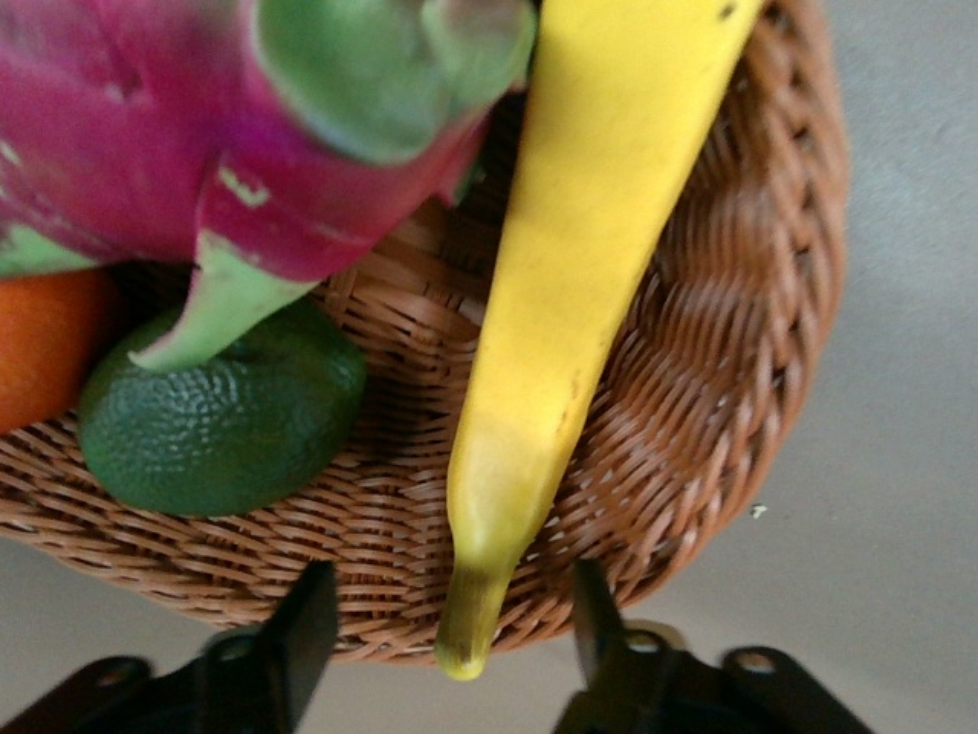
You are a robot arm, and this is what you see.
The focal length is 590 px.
Q1. tool tip to the yellow banana, distance please
a: 0.06 m
b: 0.13 m
A1. b

Q2. tool tip to the dragon fruit, distance please
a: 0.07 m
b: 0.04 m
c: 0.23 m
d: 0.12 m
A2. d

